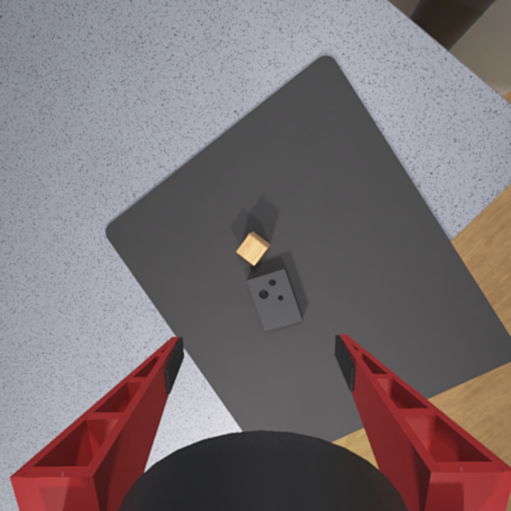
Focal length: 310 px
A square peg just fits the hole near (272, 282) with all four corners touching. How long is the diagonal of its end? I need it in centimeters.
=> 0.9
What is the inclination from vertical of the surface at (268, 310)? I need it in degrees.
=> 90
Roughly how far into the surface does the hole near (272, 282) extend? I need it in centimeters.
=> 0.5
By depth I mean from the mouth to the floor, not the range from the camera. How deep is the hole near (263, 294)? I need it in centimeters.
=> 0.7
